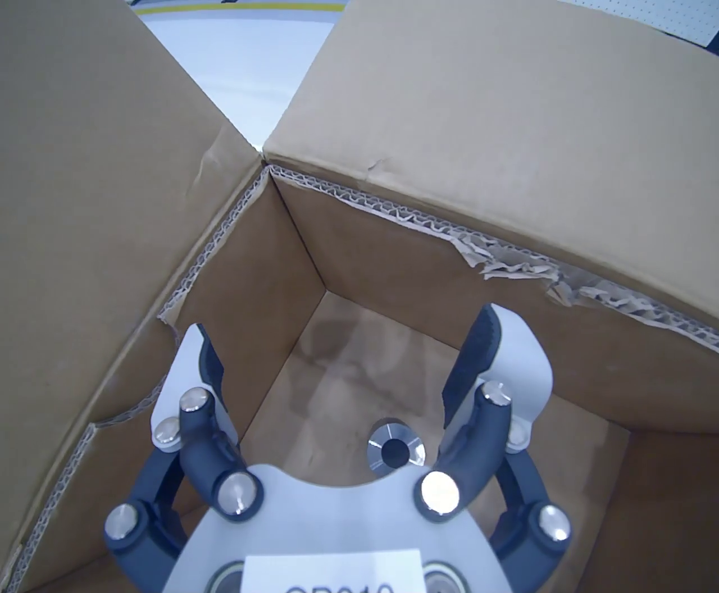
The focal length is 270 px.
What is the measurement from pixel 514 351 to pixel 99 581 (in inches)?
9.05

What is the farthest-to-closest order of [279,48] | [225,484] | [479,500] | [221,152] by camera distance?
[279,48], [479,500], [221,152], [225,484]

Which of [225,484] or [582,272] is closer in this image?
[225,484]

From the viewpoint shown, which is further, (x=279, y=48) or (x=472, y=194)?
(x=279, y=48)

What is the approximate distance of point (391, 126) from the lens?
118 mm

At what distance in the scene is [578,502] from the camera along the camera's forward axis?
0.195 meters

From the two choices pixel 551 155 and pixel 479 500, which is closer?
pixel 551 155

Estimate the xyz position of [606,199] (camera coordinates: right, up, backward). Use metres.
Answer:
(0.096, 0.037, -0.095)

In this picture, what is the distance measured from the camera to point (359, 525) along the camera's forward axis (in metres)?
0.056

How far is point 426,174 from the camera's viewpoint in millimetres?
111

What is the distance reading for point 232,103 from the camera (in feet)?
4.501

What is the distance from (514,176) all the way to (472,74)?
0.055 meters

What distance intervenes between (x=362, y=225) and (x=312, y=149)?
0.139ft

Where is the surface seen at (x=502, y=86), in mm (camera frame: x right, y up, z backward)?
(66, 93, -111)

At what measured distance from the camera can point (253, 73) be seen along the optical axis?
1.433 meters

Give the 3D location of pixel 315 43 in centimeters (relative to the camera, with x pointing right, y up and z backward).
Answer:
(-20.9, 148.0, -147.5)

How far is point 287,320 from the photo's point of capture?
224 millimetres

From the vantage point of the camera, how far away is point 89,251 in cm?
9.7

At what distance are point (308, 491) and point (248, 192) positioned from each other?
0.130 metres

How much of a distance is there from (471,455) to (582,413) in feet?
0.743

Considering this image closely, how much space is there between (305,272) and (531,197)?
6.26 inches

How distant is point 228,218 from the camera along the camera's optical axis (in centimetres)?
13.2

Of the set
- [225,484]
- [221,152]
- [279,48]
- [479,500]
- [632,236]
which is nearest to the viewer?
[225,484]
